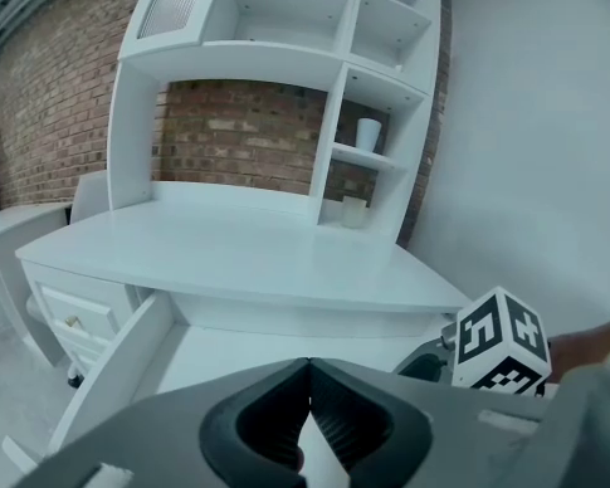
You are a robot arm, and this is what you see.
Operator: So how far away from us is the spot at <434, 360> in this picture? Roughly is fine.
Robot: 171 mm
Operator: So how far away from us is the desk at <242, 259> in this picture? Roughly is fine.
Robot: 314 mm
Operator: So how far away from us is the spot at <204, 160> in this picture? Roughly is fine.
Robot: 772 mm
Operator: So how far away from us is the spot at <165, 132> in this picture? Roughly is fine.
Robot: 704 mm
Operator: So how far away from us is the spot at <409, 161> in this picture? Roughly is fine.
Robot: 560 mm
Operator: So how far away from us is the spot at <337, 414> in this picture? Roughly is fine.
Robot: 69 mm
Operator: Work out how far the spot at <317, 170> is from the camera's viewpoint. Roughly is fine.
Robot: 635 mm
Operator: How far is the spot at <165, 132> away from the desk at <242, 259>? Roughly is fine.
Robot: 849 mm
